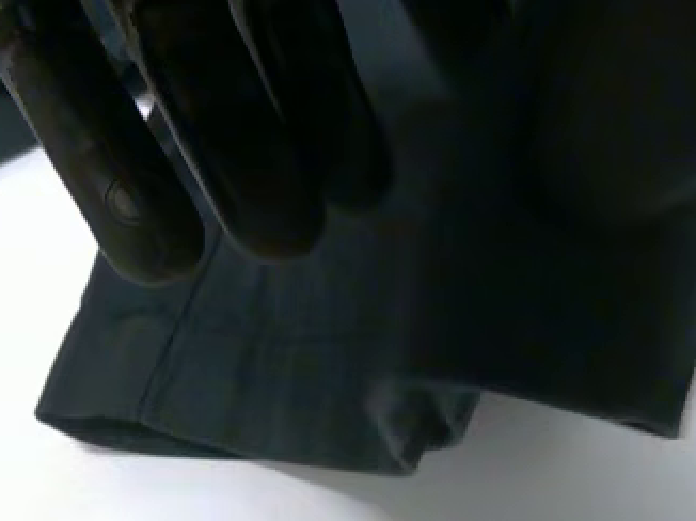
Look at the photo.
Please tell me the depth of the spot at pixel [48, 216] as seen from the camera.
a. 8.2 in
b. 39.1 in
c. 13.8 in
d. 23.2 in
c
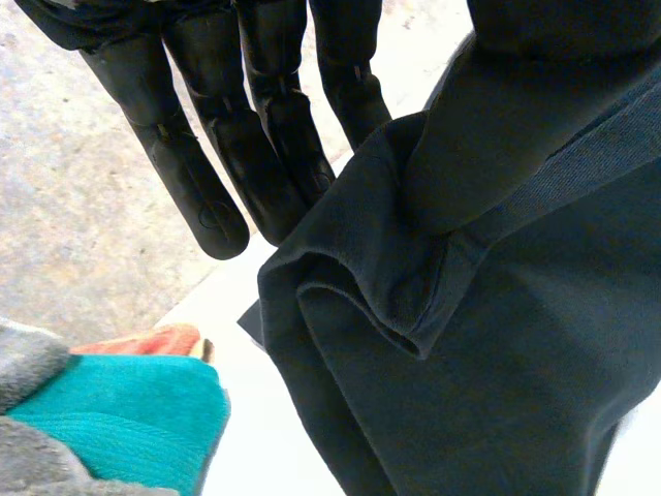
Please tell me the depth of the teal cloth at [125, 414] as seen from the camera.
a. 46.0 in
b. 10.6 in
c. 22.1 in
b
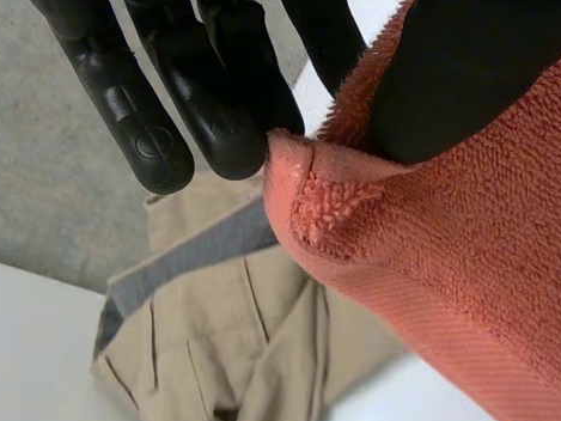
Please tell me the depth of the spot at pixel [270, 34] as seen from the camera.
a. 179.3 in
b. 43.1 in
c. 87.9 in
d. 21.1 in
d
